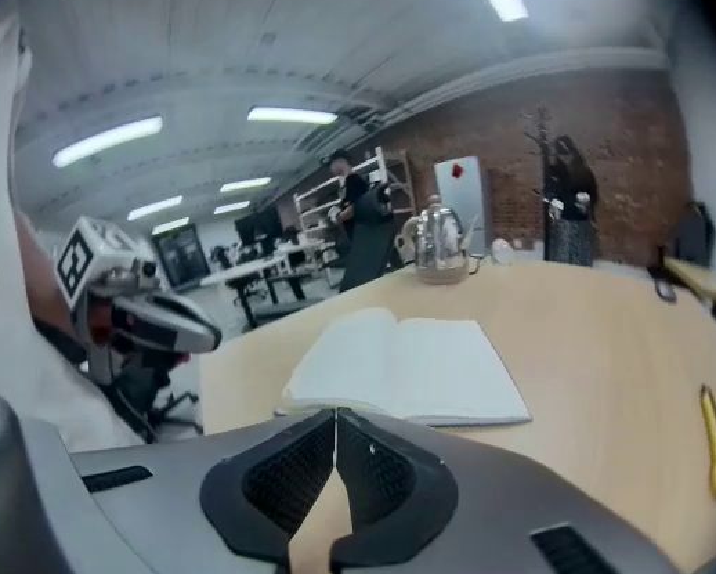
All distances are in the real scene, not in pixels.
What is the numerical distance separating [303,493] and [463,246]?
60.6 cm

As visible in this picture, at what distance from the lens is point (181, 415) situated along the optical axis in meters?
0.959

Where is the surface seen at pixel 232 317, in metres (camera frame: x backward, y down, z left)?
(-2.857, 0.446, 1.930)

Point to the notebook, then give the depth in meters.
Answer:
(409,364), 0.272 meters

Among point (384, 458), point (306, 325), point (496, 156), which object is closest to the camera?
point (384, 458)

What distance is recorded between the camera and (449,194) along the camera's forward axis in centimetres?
247.6

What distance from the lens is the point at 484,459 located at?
5.0 cm

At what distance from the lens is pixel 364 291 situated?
2.004ft

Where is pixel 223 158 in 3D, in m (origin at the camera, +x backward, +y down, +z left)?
(-3.315, -2.616, 2.549)

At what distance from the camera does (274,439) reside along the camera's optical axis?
61mm

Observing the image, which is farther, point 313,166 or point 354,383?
point 313,166

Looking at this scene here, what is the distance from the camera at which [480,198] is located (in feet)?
7.330

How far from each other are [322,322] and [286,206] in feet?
18.106

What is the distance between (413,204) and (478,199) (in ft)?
4.634

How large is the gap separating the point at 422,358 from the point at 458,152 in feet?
11.433

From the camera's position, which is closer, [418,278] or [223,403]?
[223,403]

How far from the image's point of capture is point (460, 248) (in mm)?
547

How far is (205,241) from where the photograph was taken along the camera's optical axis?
459.9 centimetres
